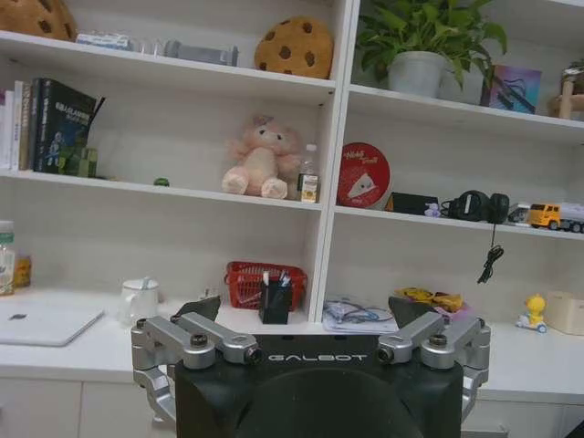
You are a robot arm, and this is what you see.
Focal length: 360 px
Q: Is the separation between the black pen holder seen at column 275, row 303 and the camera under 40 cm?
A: No
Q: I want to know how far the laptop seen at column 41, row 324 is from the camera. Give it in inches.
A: Roughly 31.6 in
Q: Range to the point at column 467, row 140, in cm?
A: Roughly 130.9 cm
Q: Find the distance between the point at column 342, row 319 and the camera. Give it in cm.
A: Roughly 103.4 cm
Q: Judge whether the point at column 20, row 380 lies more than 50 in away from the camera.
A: No
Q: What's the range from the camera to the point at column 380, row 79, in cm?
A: Roughly 119.0 cm
